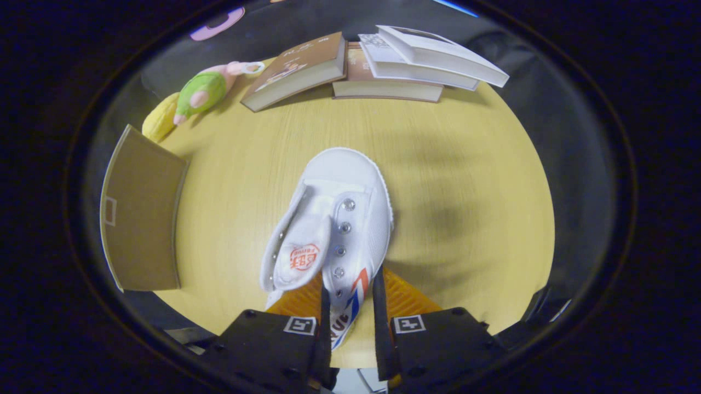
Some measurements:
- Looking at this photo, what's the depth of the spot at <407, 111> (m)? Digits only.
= 0.224
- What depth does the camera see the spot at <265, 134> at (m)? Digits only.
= 0.225
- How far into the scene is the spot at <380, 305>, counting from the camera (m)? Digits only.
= 0.088
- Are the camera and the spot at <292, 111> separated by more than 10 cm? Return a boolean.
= true
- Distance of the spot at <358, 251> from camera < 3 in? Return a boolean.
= false
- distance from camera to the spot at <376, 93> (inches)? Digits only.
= 8.8
